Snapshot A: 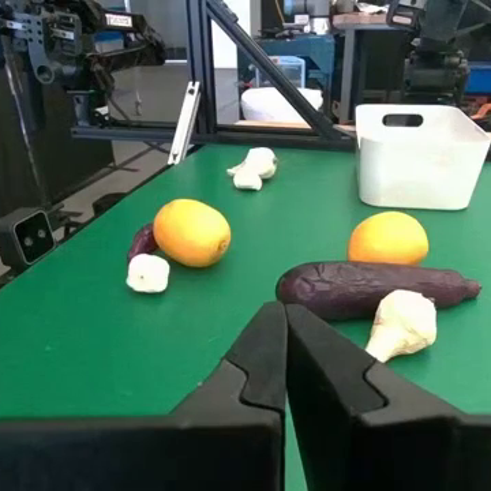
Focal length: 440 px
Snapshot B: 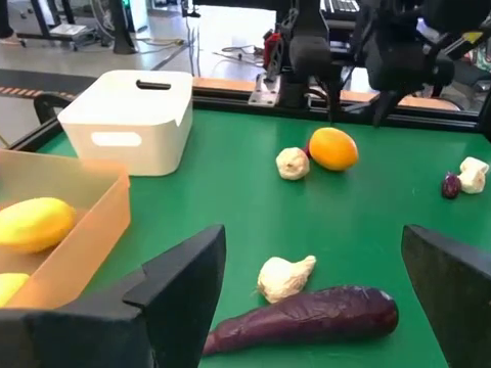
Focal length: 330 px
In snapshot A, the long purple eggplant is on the right.
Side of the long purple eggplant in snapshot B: right.
